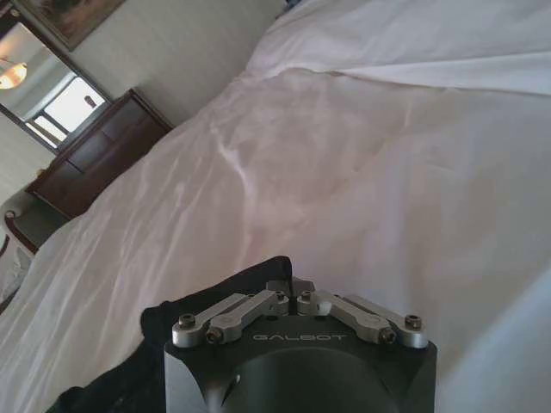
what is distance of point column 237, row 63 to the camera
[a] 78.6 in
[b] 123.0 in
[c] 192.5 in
[b]
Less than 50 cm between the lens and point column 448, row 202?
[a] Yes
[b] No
[a]
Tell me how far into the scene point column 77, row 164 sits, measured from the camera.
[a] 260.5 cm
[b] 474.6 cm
[a]
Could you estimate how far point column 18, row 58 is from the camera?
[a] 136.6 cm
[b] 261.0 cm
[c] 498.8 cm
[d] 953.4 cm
[b]
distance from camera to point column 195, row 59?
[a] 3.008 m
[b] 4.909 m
[a]
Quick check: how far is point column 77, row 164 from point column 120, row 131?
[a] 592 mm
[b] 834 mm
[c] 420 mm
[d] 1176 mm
[c]
